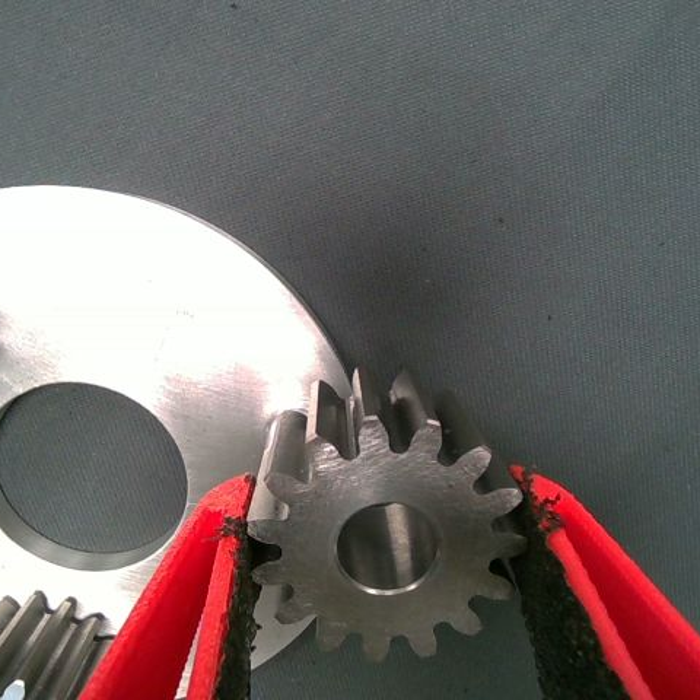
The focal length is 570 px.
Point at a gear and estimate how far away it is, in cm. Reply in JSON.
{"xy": [390, 540], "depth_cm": 8.9}
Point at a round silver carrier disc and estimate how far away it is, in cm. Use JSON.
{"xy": [117, 292], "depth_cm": 12.1}
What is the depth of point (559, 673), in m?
0.073
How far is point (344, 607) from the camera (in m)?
0.085
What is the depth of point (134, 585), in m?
0.141
